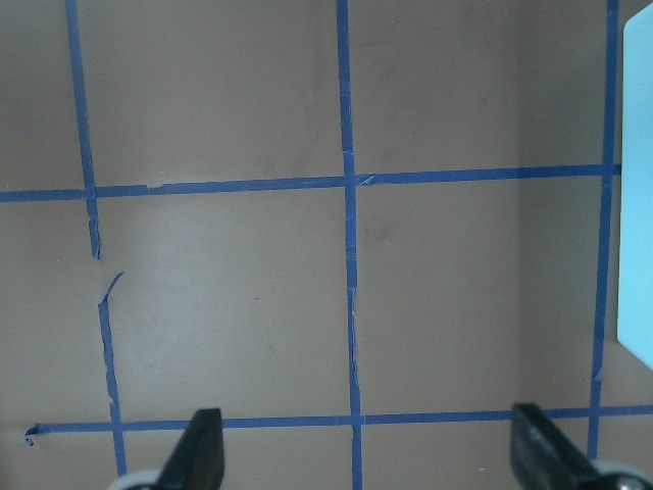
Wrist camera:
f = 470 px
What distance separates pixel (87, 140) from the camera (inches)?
17.4
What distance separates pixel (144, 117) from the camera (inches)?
17.2
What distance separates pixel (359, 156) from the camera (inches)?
17.3
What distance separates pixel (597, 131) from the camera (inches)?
16.9
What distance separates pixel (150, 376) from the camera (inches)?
18.9
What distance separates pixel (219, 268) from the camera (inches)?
18.1
